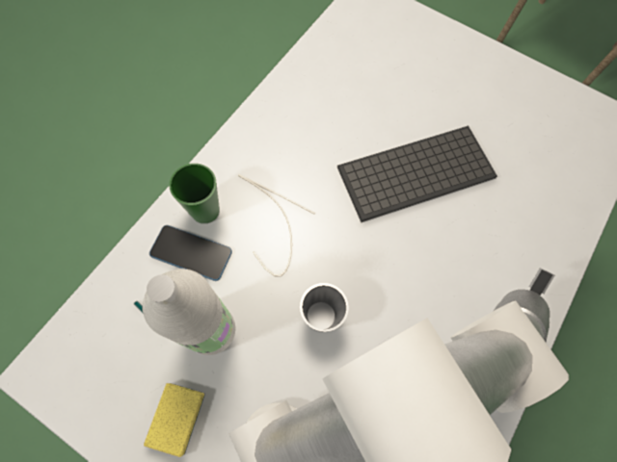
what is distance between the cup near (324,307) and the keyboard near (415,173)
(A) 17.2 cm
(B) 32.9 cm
(B)
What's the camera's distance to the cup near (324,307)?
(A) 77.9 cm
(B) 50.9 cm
(A)
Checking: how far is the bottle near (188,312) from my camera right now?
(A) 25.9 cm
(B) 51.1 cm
(B)
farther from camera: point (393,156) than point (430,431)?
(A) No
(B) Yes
(B)
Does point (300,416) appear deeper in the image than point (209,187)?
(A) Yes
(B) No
(B)
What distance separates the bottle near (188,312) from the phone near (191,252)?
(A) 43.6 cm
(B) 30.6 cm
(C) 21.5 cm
(B)
